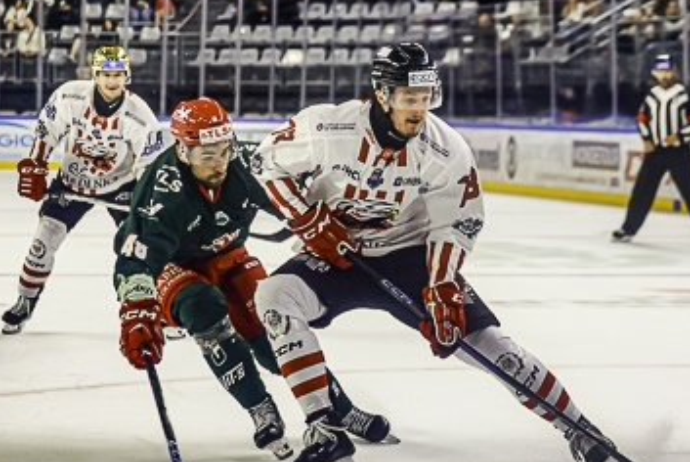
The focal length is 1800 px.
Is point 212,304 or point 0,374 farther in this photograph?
point 0,374

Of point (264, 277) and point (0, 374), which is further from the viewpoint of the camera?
point (0, 374)

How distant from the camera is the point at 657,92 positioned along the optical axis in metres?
15.3

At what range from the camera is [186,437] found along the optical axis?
20.4 feet

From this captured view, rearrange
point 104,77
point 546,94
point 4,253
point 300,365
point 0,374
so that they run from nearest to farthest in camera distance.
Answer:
point 300,365
point 0,374
point 104,77
point 4,253
point 546,94

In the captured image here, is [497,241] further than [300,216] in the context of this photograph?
Yes

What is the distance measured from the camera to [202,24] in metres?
23.3

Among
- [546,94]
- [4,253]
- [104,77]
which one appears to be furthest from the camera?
[546,94]

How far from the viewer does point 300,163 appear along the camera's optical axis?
5.79m

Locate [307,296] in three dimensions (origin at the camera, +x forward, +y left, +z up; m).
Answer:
(5.75, 0.12, -0.21)

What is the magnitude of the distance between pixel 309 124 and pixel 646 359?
3.00m

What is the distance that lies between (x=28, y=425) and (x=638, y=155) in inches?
523

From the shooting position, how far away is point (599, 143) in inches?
782

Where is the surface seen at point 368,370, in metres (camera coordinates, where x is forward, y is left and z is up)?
(7.83, -0.10, -0.61)

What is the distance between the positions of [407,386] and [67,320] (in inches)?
111

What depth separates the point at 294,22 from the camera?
23.1 metres

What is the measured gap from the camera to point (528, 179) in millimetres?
21533

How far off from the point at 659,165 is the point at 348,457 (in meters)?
10.1

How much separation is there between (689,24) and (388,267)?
12.6m

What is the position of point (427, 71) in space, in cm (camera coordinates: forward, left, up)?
(568, -26, 50)

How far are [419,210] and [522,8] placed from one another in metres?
15.2

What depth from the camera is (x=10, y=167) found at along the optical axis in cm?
2528

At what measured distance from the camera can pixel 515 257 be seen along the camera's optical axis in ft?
44.6
